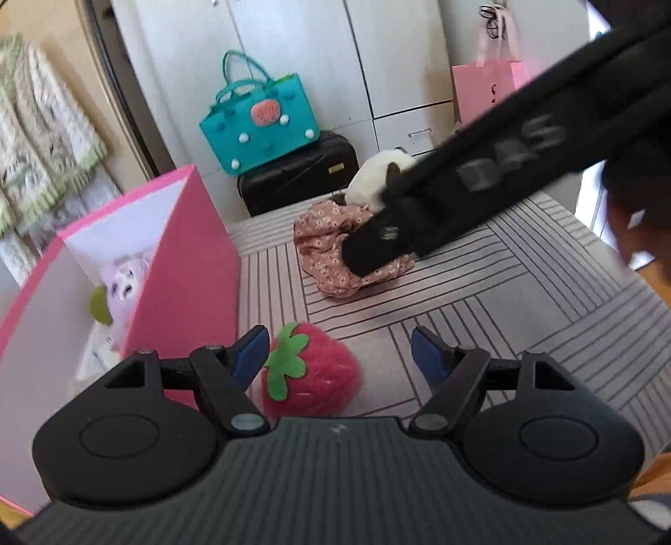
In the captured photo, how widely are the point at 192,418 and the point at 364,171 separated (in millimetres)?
251

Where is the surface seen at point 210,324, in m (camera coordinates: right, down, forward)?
(-0.087, 0.045, 0.198)

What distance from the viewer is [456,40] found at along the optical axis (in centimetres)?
85.6

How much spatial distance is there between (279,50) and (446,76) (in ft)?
2.026

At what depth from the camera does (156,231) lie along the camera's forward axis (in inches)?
11.21

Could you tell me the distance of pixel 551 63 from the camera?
502mm

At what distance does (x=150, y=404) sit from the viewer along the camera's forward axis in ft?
0.186

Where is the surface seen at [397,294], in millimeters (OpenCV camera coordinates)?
(47, 28, 240)

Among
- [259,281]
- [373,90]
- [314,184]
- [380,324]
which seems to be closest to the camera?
[380,324]

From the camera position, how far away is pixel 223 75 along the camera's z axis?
80.9cm

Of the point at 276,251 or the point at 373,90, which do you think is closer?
the point at 276,251

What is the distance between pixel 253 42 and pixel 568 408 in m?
1.057

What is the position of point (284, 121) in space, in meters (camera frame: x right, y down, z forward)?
(-0.146, -0.374, 0.792)

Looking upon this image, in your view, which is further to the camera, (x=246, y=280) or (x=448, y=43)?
(x=448, y=43)

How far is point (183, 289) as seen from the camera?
17.4cm

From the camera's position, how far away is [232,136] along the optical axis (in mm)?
775

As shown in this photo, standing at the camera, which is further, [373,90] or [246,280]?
[373,90]

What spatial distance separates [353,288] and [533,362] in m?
0.158

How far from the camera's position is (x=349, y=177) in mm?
909

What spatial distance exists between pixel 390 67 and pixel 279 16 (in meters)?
0.416

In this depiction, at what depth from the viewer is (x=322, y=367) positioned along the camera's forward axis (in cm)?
16.7

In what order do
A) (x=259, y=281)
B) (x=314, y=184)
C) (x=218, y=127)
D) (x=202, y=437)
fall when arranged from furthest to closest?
(x=314, y=184) → (x=218, y=127) → (x=259, y=281) → (x=202, y=437)

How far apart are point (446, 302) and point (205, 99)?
964 mm
